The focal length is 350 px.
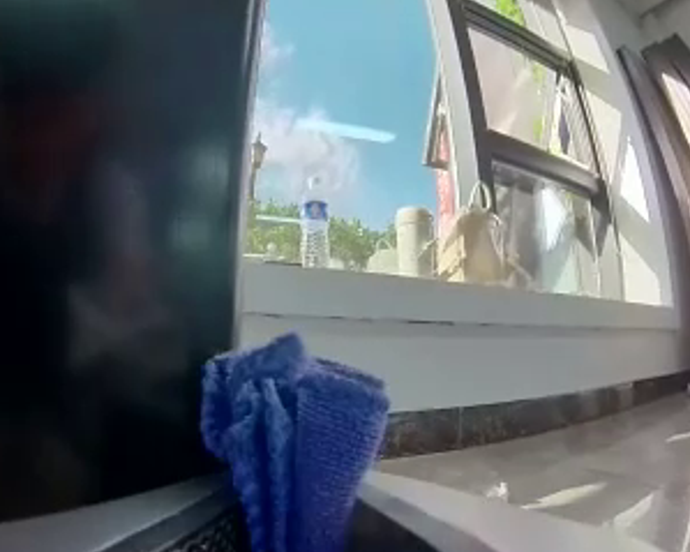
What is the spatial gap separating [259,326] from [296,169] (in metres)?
0.772

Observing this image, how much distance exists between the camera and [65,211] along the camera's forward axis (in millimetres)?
104

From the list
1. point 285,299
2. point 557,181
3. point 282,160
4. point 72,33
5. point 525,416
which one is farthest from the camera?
point 557,181

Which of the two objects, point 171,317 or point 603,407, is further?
point 603,407

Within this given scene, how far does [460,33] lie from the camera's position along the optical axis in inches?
54.69

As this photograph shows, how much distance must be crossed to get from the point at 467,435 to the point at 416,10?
2014mm

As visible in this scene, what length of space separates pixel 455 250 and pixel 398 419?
47.1 centimetres

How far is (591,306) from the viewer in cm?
100.1

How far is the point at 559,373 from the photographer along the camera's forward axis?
0.925 meters

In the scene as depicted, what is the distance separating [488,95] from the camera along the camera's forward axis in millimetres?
1608

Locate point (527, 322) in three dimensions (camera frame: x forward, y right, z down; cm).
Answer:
(87.9, 48.4, 11.7)

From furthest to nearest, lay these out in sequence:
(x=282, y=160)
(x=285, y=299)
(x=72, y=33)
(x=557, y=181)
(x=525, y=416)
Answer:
(x=557, y=181) → (x=282, y=160) → (x=525, y=416) → (x=285, y=299) → (x=72, y=33)

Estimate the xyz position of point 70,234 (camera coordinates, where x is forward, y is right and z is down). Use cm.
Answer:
(10.3, -9.9, -1.7)

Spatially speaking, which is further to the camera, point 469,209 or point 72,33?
point 469,209

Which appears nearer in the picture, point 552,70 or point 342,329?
point 342,329

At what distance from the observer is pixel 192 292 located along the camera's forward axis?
116 millimetres

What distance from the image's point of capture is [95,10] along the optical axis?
0.368 ft

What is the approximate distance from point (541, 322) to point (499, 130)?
3.528 ft

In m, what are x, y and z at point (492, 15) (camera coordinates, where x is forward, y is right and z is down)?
(1.620, 0.839, -1.417)

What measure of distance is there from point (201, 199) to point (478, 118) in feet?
4.755

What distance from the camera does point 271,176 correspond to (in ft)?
3.940

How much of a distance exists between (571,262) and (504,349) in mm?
1266

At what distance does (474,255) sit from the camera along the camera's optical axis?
937mm
